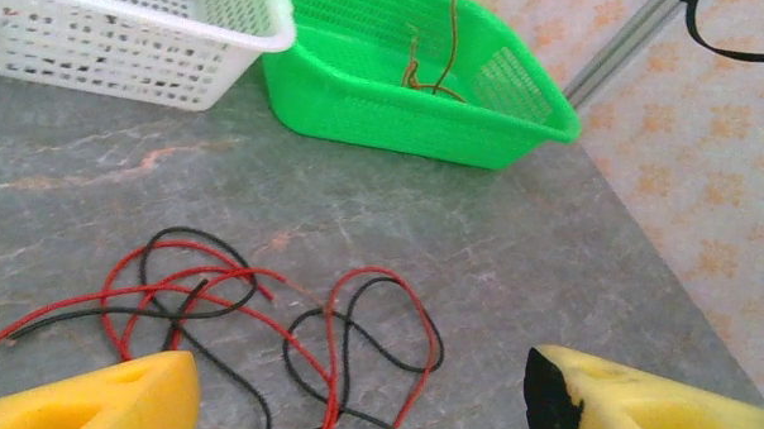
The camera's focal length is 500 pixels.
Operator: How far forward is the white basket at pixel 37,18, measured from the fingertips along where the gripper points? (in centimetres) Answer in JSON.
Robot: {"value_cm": 23.8}
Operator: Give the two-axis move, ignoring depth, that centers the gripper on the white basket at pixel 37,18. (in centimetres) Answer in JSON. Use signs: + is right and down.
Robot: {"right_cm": -19.4, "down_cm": -3.6}
